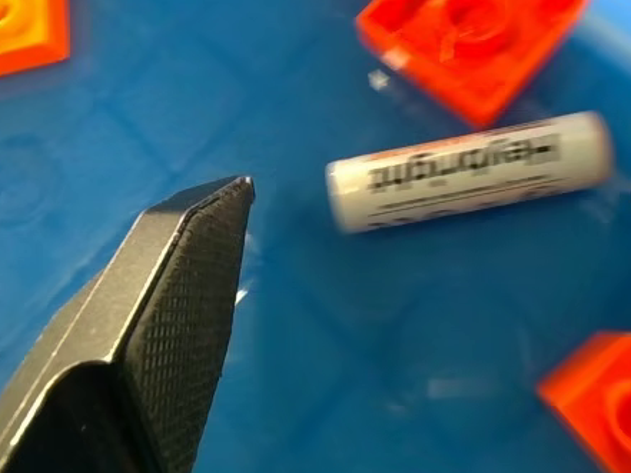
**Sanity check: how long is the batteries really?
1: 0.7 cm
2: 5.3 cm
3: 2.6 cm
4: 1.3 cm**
2

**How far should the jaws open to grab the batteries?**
1.4 cm

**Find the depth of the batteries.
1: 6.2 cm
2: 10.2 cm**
2

